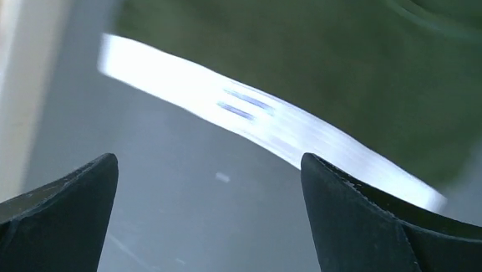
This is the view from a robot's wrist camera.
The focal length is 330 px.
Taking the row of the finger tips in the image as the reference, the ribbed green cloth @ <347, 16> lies above it.
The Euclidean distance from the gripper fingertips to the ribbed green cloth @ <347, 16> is 12.9 centimetres.
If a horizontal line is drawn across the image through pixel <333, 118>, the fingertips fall below it.
